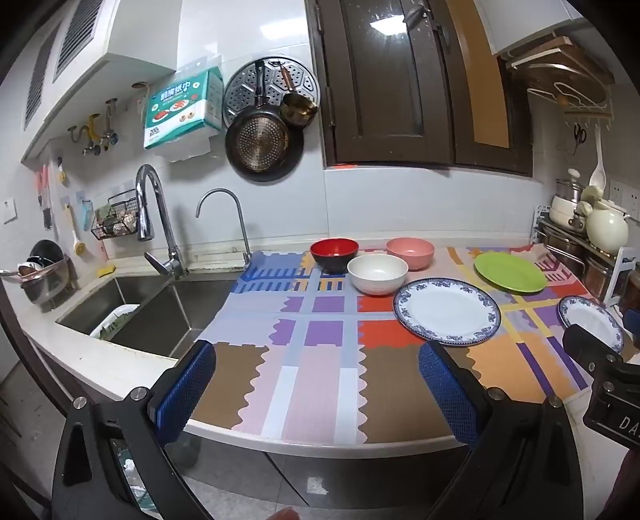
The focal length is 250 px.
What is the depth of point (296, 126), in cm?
52.9
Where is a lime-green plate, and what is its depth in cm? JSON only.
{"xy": [510, 271], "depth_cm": 49.7}
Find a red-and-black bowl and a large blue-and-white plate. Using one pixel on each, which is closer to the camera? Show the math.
Red-and-black bowl: at (327, 259), depth ≈ 53.9 cm
Large blue-and-white plate: at (450, 311), depth ≈ 40.2 cm
Compare the depths: 40.2 < 53.9
Closer to the camera: large blue-and-white plate
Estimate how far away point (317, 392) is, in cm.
29.1
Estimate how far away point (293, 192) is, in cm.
65.0
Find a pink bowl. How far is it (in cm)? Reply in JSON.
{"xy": [405, 246], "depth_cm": 61.8}
